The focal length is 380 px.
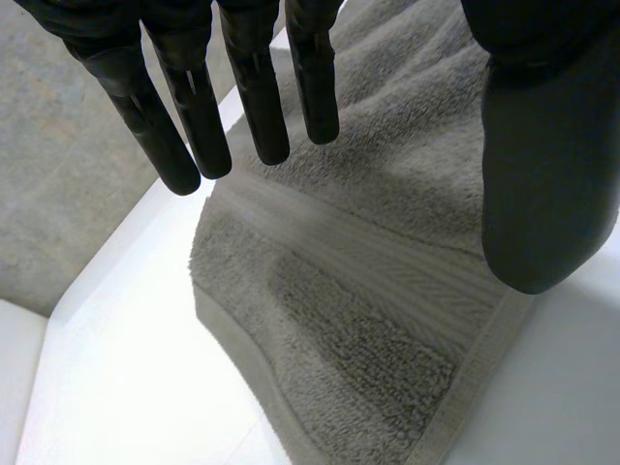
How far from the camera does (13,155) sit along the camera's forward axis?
53.6cm

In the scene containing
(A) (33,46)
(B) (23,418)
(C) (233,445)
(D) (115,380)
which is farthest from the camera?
(A) (33,46)

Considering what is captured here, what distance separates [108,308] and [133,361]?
0.142m

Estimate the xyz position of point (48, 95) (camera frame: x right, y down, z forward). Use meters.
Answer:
(-0.371, -0.199, 0.534)

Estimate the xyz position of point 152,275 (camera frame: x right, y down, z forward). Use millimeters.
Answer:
(-155, 39, 370)

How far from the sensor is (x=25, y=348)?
508 mm

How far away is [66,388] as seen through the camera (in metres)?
0.362

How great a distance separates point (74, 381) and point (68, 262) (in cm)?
31.7

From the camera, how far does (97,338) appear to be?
380 millimetres

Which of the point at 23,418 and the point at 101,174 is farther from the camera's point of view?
the point at 101,174

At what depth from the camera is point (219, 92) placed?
2.096ft

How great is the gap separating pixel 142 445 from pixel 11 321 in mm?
455

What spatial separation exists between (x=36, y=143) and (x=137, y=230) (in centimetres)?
20.3

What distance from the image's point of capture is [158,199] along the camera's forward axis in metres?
0.538

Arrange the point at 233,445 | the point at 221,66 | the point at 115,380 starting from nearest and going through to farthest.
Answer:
1. the point at 233,445
2. the point at 115,380
3. the point at 221,66

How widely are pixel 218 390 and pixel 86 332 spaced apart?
0.286m

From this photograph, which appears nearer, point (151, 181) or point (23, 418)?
point (23, 418)

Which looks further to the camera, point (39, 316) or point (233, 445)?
point (39, 316)

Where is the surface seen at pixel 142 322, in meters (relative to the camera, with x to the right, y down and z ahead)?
(-0.142, 0.073, 0.321)

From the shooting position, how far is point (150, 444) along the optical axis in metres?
0.220

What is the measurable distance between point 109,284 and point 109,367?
16.9 cm

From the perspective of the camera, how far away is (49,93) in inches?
21.02

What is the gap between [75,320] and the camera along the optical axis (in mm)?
477
